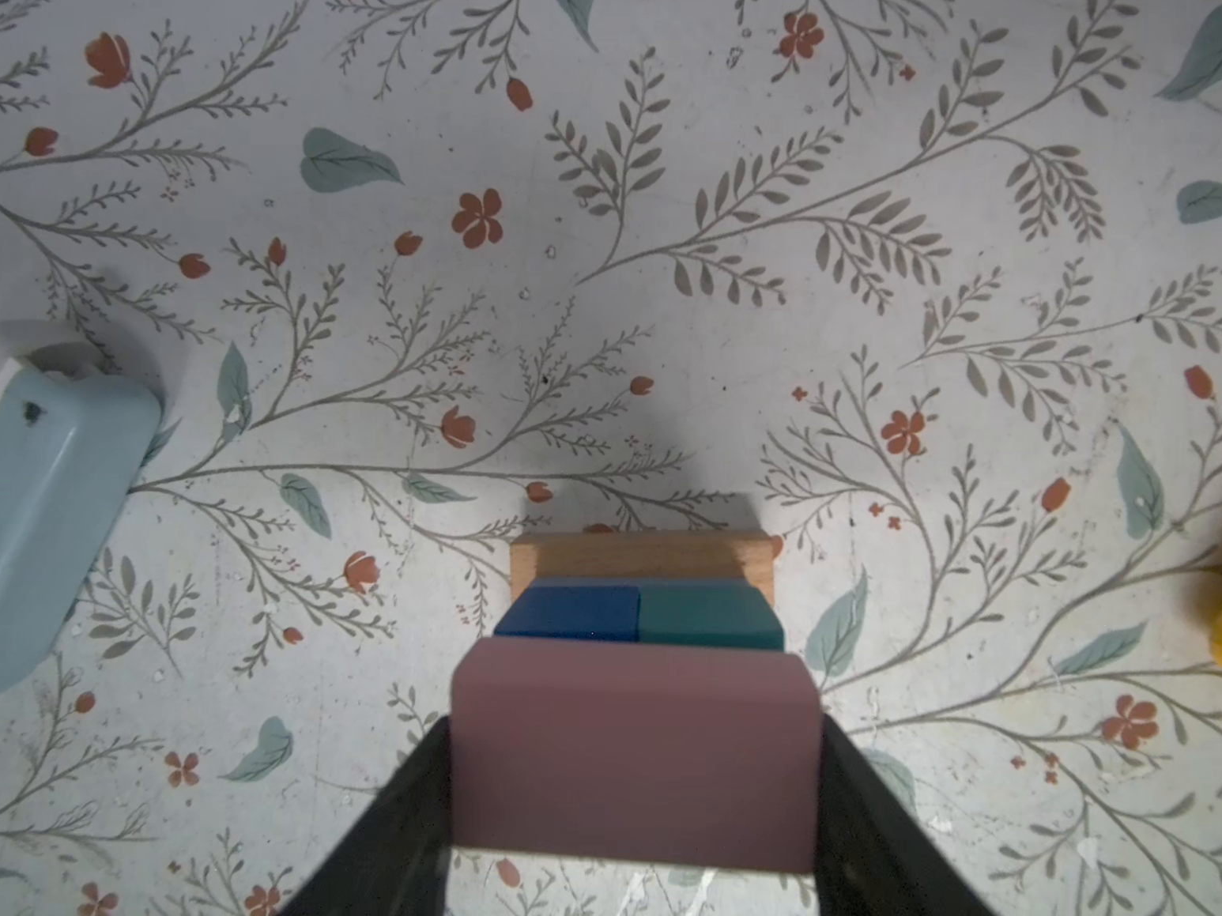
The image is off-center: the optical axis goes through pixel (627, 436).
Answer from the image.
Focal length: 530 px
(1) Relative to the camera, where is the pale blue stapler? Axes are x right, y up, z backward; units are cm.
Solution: -17.1, -1.2, -14.4
